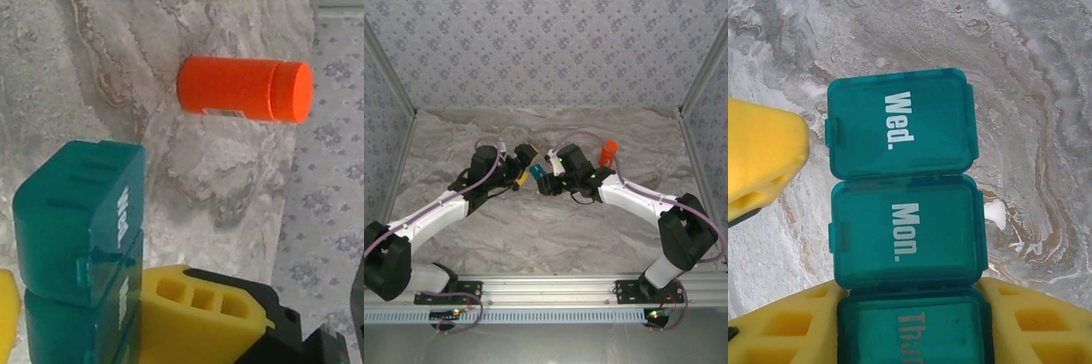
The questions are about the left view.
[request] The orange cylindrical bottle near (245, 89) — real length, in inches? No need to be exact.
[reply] 5 inches
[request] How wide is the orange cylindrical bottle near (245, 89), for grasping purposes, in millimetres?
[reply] 49 millimetres
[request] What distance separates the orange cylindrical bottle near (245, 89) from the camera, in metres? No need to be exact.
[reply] 0.38 metres
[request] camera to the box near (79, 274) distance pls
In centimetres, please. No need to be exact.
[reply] 10 centimetres
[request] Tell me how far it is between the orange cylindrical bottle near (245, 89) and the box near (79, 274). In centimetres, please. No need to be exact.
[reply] 29 centimetres
